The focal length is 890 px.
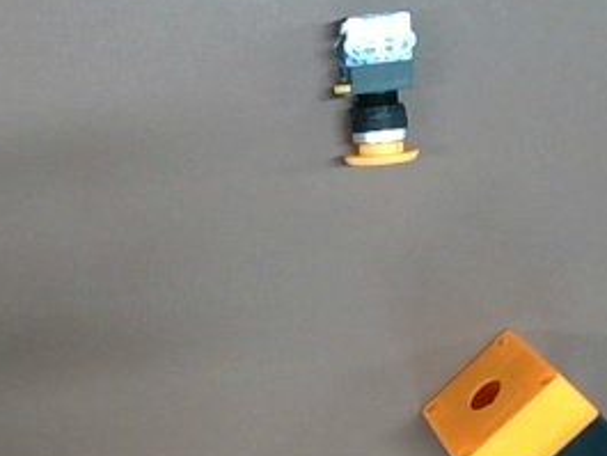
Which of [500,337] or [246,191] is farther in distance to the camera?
[500,337]

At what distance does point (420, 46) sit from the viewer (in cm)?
49.4

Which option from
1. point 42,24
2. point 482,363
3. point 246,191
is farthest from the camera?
point 482,363

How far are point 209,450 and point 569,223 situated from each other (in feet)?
0.813

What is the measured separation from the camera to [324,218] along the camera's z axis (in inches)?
19.97

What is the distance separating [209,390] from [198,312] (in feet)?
0.162

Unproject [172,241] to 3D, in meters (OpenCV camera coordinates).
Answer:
(-0.074, 0.008, 0.497)

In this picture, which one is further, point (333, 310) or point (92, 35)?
point (333, 310)

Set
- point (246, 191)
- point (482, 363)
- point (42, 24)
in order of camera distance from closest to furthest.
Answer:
1. point (42, 24)
2. point (246, 191)
3. point (482, 363)

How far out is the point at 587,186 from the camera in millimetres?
525

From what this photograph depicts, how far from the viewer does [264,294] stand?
512mm

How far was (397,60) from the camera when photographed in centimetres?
46.6

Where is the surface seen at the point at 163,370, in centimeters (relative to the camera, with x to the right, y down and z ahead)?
(-8.3, 8.4, 51.3)

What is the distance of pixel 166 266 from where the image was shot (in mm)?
500

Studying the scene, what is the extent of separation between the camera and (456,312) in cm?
53.2

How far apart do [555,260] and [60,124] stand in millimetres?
291

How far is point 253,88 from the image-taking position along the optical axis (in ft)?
1.590

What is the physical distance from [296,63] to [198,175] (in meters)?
0.080

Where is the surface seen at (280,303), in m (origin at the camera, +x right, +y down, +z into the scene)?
(-0.014, 0.044, 0.514)

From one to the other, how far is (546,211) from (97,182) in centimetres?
25.4

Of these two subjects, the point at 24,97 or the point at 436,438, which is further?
the point at 436,438

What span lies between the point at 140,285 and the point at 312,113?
0.135 meters

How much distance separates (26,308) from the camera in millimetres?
493
